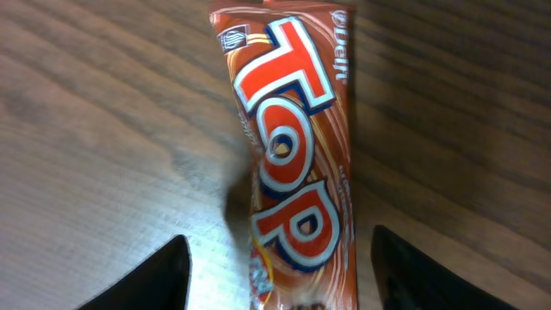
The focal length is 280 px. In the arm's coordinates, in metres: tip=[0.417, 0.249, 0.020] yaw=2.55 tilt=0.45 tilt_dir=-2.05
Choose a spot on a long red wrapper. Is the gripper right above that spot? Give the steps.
Long red wrapper: pixel (281, 37)
Going straight down, the gripper lands at: (272, 253)
Gap right in the picture ≈ 0.003 m
Gap up in the picture ≈ 0.073 m
Picture right, in the arm's axes = (cos(yaw), sin(yaw)) = (cos(2.55), sin(2.55)) = (-0.830, 0.558)
Picture up, in the arm's axes = (-sin(yaw), cos(yaw)) = (-0.558, -0.830)
Move = gap right × picture right + gap up × picture up = 0.003 × (-0.830, 0.558) + 0.073 × (-0.558, -0.830) = (-0.043, -0.059) m
Goal = tip + move = (0.417, 0.249) + (-0.043, -0.059) = (0.374, 0.190) m
Length of the move = √((-0.043)² + (-0.059)²) = 0.073 m
Lined up (within 0.02 m)? 0.073 ≥ 0.02, so no
